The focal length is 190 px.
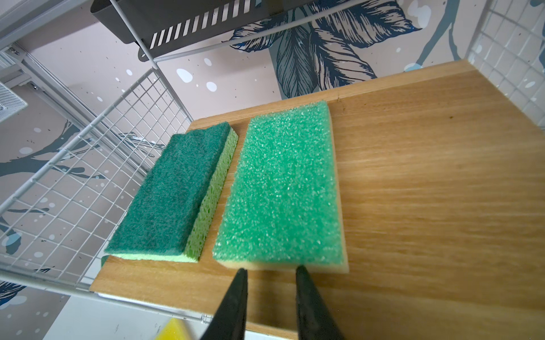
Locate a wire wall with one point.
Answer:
(507,59)

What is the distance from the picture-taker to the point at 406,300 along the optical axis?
3.27 inches

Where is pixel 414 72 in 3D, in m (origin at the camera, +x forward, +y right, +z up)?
(0.171, 0.128, 0.079)

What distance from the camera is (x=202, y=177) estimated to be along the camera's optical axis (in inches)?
5.69

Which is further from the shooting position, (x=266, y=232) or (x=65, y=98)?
(x=65, y=98)

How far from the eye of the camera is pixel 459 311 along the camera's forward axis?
76 millimetres

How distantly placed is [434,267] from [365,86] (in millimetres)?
149

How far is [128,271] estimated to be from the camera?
0.143 meters

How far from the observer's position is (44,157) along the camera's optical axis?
0.473m

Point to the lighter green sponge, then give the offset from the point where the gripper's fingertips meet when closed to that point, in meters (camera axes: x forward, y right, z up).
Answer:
(283,188), offset (0.019, 0.008, 0.038)

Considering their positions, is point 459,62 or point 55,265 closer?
point 459,62

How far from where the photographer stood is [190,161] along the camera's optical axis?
165mm

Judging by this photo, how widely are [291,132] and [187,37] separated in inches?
7.53

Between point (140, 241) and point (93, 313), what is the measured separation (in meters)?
0.468

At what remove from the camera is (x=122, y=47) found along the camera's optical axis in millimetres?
403

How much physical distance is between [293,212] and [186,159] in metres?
0.113

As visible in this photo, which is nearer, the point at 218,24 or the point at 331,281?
the point at 331,281

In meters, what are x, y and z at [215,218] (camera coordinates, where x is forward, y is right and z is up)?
(0.144, -0.042, -0.036)

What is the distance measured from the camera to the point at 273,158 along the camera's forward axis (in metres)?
0.131
